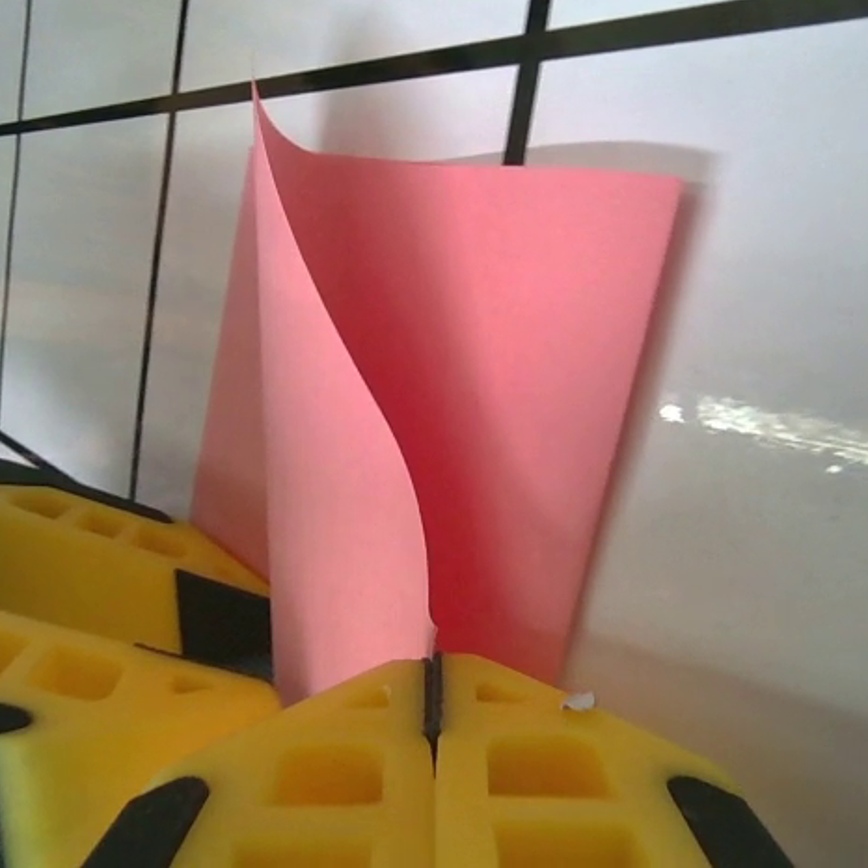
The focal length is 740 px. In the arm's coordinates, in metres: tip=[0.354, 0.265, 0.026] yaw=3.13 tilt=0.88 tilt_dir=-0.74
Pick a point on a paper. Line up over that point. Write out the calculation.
Paper: pixel (438, 319)
Going straight down, the gripper lands at: (500, 678)
Offset right in the image ≈ -0.007 m
Offset up in the image ≈ 0.051 m
Image right, in the arm's axes = (cos(yaw), sin(yaw)) = (cos(3.13), sin(3.13)) = (-1.000, 0.012)
Image up, in the arm's axes = (-sin(yaw), cos(yaw)) = (-0.012, -1.000)
Move = offset right × image right + offset up × image up = -0.007 × (-1.000, 0.012) + 0.051 × (-0.012, -1.000) = (0.006, -0.051) m
Target = tip + move = (0.354, 0.265) + (0.006, -0.051) = (0.360, 0.214) m
Length of the move = √(0.006² + (-0.051)²) = 0.051 m
Lined up before the move (within 0.02 m)? 0.051 ≥ 0.02, so no
